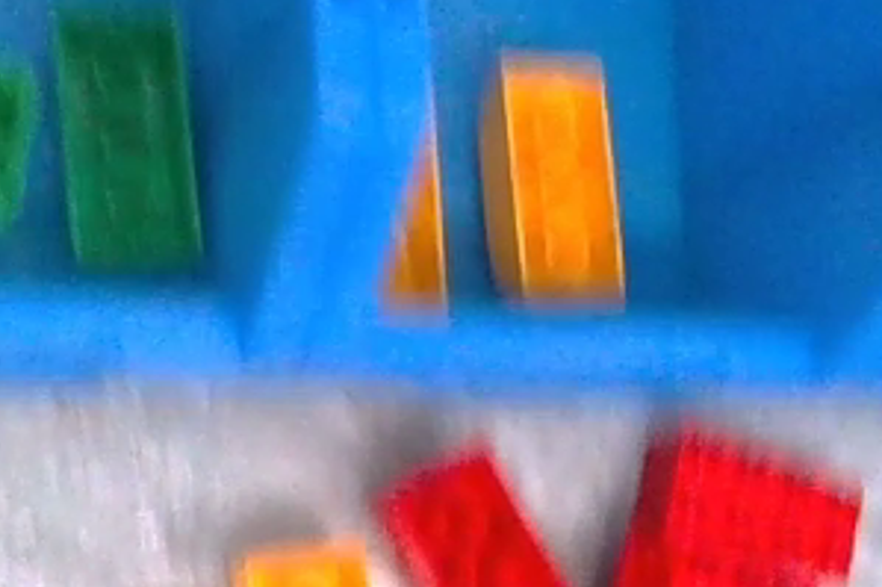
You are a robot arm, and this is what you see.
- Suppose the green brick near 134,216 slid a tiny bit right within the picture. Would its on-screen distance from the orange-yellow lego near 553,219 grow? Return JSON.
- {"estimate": "no"}
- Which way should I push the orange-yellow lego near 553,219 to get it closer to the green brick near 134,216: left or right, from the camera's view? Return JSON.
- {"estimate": "left"}
